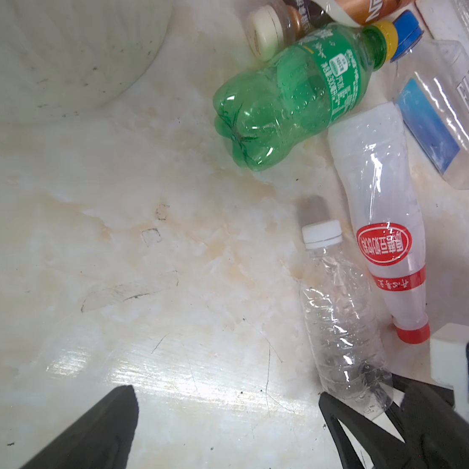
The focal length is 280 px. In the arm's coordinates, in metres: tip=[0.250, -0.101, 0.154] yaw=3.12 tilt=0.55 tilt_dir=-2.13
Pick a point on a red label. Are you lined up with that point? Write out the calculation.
Red label: at (383, 229)
Going straight down, the gripper lands at: (211, 307)
Error right in the picture ≈ 0.131 m
Error up in the picture ≈ 0.060 m
Picture right, in the arm's axes = (cos(yaw), sin(yaw)) = (cos(3.12), sin(3.12)) = (-1.000, 0.022)
Picture up, in the arm's axes = (-sin(yaw), cos(yaw)) = (-0.022, -1.000)
Move = error right * picture right + error up * picture up = 0.131 * (-1.000, 0.022) + 0.060 * (-0.022, -1.000) = (-0.132, -0.057) m
New position = tip + move = (0.250, -0.101) + (-0.132, -0.057) = (0.118, -0.158) m
Length of the move = sqrt((-0.132)^2 + (-0.057)^2) = 0.144 m
Lined up (within 0.02 m)? 0.144 >= 0.02, so no
